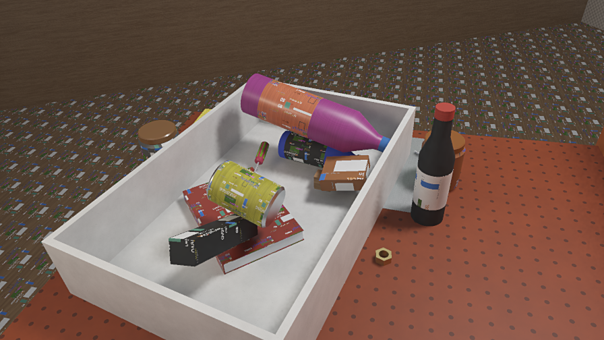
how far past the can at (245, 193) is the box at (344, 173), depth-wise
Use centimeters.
15.4 cm
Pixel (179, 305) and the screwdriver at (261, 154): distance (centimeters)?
43.6 cm
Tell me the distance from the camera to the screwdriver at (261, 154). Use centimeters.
93.2 cm
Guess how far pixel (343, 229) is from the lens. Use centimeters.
63.9 cm
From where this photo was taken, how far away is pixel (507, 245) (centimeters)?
75.9 cm
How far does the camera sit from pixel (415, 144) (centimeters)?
102.0 cm
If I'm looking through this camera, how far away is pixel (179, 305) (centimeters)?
55.3 cm
